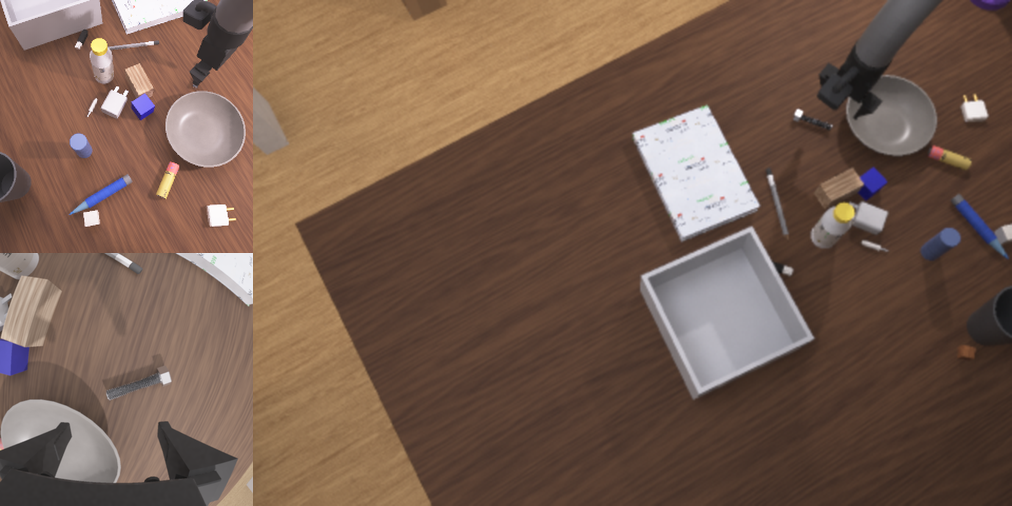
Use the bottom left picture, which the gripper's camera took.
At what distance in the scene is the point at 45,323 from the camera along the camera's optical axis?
144 mm

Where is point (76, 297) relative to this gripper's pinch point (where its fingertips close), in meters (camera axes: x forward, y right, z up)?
(0.046, -0.046, 0.126)

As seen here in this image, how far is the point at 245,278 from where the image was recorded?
0.417 ft

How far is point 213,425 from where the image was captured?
7.56 inches

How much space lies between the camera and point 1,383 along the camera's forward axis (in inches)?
6.62

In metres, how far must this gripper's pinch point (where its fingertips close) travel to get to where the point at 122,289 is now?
0.14

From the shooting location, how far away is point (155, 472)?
0.21 meters

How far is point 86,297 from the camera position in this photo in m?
0.15

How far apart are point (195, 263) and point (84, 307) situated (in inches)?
5.77

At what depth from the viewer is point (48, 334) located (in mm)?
158

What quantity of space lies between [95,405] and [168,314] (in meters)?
0.13

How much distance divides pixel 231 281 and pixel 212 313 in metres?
0.05

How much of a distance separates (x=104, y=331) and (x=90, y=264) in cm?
8.4

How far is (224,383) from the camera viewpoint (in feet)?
0.59

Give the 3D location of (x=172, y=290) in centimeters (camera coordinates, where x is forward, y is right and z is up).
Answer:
(15.2, 5.2, 10.0)

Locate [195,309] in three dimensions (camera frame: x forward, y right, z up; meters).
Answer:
(0.157, 0.080, 0.082)

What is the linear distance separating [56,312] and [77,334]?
37 millimetres

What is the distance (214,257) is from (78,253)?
0.16 m

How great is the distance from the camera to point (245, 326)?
16.2 cm

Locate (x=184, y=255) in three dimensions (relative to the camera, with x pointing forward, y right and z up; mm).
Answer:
(137, 70, 149)
